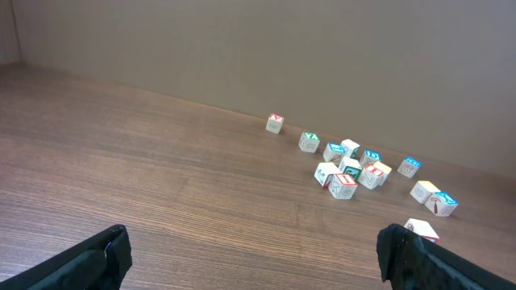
The sideways correction needed to align the end effector with the white cube near [420, 226] is 22.7 centimetres right.
The Euclidean distance from the gripper fingertips to the cream cube near [326, 169] is 36.5 centimetres.
Depth-wise, along the approach, the white cube near [420, 226] lies in front of the fingers by 20.8 centimetres.
